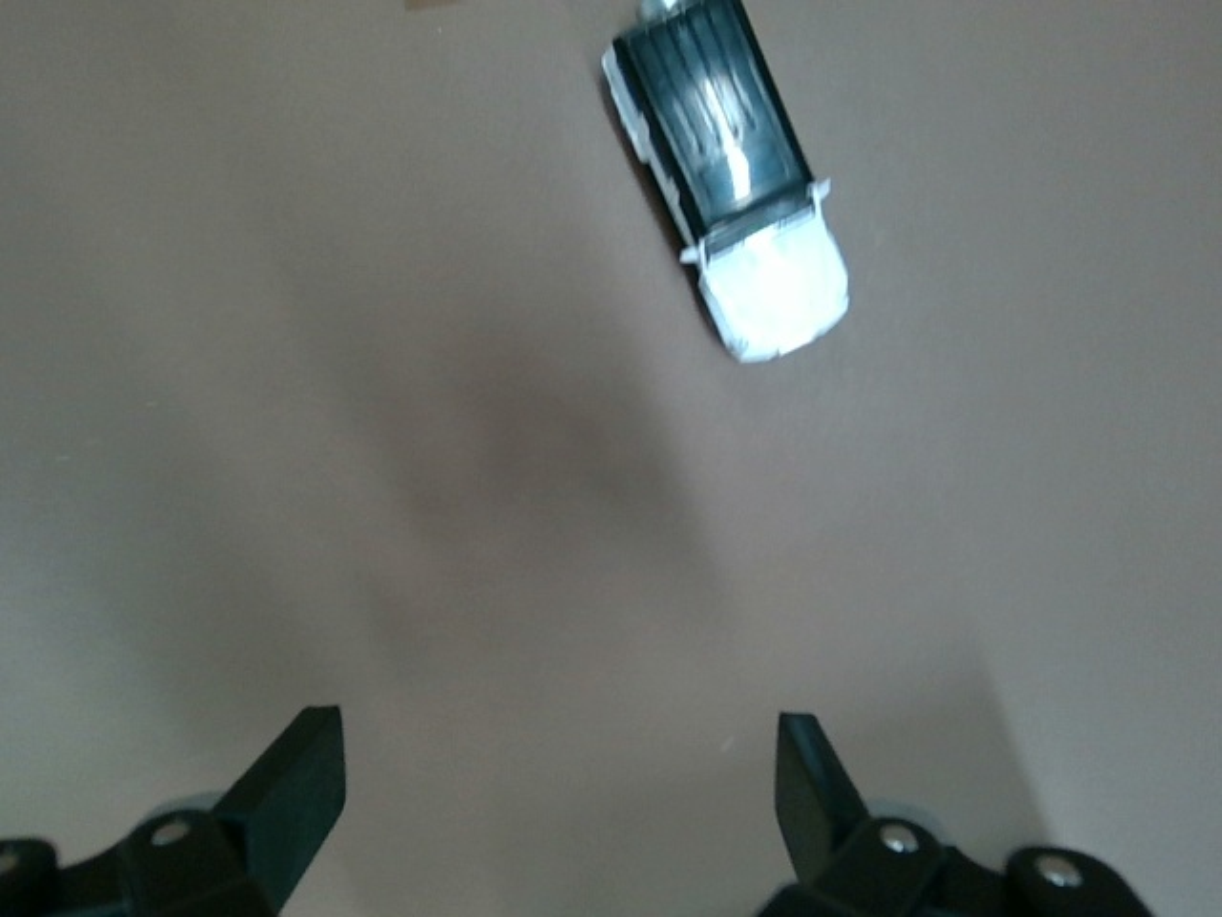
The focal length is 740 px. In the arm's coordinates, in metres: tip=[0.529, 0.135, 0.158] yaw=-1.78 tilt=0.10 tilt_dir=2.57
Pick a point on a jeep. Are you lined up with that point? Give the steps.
Jeep: at (736, 182)
Going straight down, the gripper lands at: (600, 519)
Offset right in the image ≈ 0.051 m
Offset up in the image ≈ 0.134 m
Image right, in the arm's axes = (cos(yaw), sin(yaw)) = (cos(-1.78), sin(-1.78)) = (-0.208, -0.978)
Image up, in the arm's axes = (-sin(yaw), cos(yaw)) = (0.978, -0.208)
Move = offset right × image right + offset up × image up = 0.051 × (-0.208, -0.978) + 0.134 × (0.978, -0.208) = (0.120, -0.078) m
New position = tip + move = (0.529, 0.135) + (0.120, -0.078) = (0.649, 0.057) m
Distance to move = √(0.120² + (-0.078)²) = 0.143 m
Lined up (within 0.02 m)? 0.143 ≥ 0.02, so no
